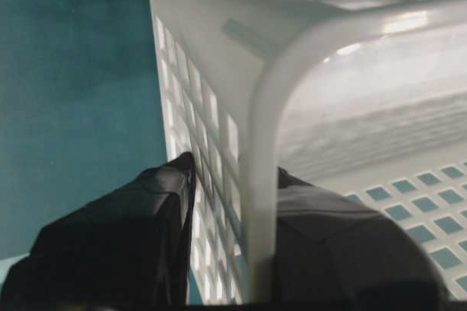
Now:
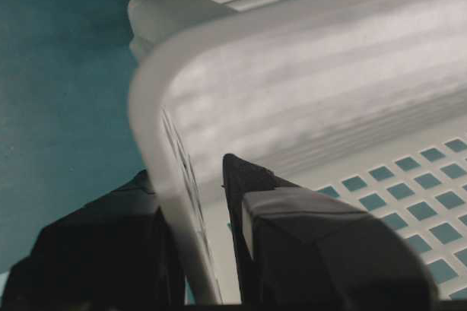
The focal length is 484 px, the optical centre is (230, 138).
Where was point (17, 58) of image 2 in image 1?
[17, 28]
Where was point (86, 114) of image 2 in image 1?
[84, 99]
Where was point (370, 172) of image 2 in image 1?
[366, 192]
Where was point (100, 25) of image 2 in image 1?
[113, 3]
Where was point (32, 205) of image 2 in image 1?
[10, 192]
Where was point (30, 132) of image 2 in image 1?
[20, 112]
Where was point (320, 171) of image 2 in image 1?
[317, 184]
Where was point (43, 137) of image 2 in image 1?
[34, 118]
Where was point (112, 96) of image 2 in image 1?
[116, 82]
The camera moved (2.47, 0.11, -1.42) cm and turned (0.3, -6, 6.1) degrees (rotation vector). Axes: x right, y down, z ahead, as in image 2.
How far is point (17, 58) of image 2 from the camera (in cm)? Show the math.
In image 1: (17, 28)
Lens distortion: small
With the camera's turn undone = (17, 28) rotated by (-0.3, 6, -6.1) degrees = (65, 55)
Shift in x = 65 - 17 = 48 px
Pixels from centre = 65 - 230 = -165 px
Depth = (focal length * move right - pixels from centre * move ahead) / shift = (484 * 2.47 - (-165) * (-1.42)) / 48 = (1195.48 - 234.3) / 48 = 961.18 / 48 = 20.0 cm
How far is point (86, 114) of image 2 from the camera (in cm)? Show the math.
In image 1: (84, 99)
Lens distortion: small
With the camera's turn undone = (84, 99) rotated by (-0.3, 6, -6.1) degrees = (135, 115)
Shift in x = 135 - 86 = 49 px
Pixels from centre = 135 - 230 = -95 px
Depth = (focal length * move right - pixels from centre * move ahead) / shift = (484 * 2.47 - (-95) * (-1.42)) / 49 = (1195.48 - 134.9) / 49 = 1060.58 / 49 = 21.6 cm
